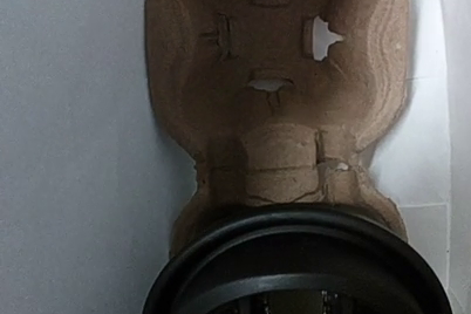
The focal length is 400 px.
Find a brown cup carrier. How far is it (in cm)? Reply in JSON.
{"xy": [275, 120], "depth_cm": 14.1}
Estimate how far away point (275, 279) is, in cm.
7.5
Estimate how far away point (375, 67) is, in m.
0.139
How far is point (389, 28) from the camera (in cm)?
13.7
